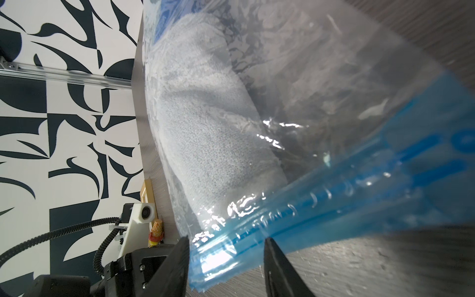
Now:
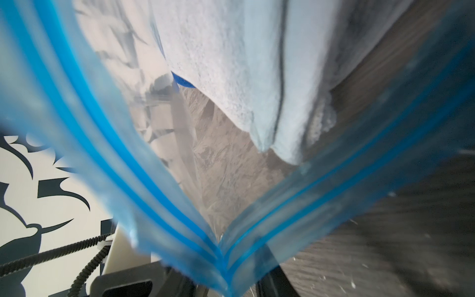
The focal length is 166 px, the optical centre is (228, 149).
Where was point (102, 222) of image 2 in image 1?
[51, 211]
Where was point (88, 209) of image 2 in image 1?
[34, 197]
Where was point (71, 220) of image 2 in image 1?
[12, 209]
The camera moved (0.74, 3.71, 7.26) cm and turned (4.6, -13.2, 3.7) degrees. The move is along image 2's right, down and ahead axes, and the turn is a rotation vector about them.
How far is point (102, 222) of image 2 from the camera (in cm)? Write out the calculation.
In image 1: (51, 211)
Lens distortion: small, but non-square pixels can throw off triangulation
Estimated depth ≈ 58.8 cm
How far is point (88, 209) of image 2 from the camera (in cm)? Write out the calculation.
In image 1: (34, 197)
Lens distortion: small, but non-square pixels can throw off triangulation
Estimated depth ≈ 58.8 cm
